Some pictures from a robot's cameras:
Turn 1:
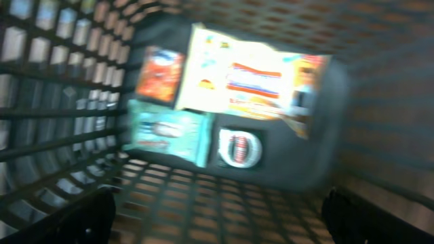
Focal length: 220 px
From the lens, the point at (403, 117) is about 260 mm away.
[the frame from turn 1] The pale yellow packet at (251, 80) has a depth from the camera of 332 mm.
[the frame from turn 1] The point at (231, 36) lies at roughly 335 mm from the camera.
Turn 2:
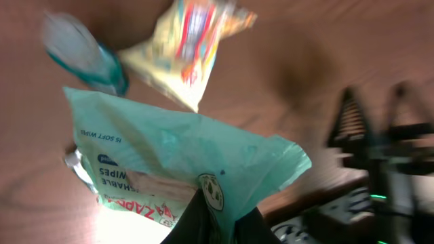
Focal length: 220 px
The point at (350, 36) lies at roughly 506 mm from the camera.
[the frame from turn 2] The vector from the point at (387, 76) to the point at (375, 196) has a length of 413 mm.
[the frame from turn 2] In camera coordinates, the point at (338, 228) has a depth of 356 mm.
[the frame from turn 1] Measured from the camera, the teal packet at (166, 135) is 330 mm away.
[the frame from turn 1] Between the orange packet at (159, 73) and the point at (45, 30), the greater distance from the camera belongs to the orange packet at (159, 73).
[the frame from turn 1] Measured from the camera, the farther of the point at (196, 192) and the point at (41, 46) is the point at (196, 192).
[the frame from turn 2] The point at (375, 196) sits 274 mm from the camera.
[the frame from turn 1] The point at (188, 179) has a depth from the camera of 319 mm.
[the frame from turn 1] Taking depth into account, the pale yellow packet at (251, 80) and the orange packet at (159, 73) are 137 mm apart.
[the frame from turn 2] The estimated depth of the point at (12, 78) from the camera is 296 mm.
